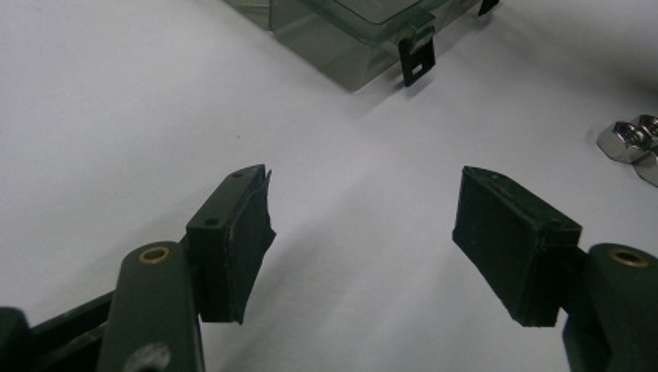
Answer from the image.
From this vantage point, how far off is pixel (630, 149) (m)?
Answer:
around 0.184 m
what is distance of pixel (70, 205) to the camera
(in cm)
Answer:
around 12.5 cm
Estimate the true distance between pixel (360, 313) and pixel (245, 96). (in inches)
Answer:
around 4.5 in
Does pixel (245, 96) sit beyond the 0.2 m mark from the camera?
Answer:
no
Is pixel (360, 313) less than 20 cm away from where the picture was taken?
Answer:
yes
